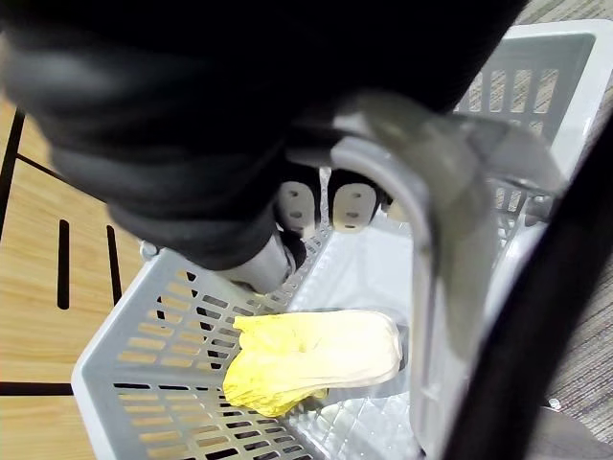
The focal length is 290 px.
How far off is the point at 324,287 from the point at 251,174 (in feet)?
1.088

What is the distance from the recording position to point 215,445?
26.9 centimetres

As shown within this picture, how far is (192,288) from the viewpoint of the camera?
306mm

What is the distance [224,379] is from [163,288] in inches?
5.36

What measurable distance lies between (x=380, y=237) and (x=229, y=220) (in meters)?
0.326

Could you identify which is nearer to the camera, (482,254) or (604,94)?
(482,254)

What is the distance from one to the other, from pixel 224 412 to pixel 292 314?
0.125 meters

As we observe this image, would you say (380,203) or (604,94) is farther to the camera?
(604,94)

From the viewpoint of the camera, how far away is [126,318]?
10.53 inches

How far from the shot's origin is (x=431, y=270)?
0.068 metres

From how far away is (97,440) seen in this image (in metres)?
0.212

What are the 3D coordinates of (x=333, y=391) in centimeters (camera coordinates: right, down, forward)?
(3.9, 17.2, 33.0)

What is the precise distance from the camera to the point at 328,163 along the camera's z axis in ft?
0.229

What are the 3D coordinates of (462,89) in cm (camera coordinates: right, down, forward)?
(3.5, -3.3, 6.3)

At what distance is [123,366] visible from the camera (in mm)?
270

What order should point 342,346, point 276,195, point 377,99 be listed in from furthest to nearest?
point 342,346 > point 276,195 > point 377,99

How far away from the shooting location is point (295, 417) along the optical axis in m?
0.339

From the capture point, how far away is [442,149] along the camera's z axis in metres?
0.058

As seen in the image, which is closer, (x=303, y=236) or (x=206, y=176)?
(x=206, y=176)

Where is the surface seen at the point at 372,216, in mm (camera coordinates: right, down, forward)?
(25, -9, 101)

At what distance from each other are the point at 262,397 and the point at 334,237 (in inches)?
8.52

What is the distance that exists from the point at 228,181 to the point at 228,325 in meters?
0.308

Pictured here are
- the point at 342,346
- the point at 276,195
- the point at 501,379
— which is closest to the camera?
the point at 276,195
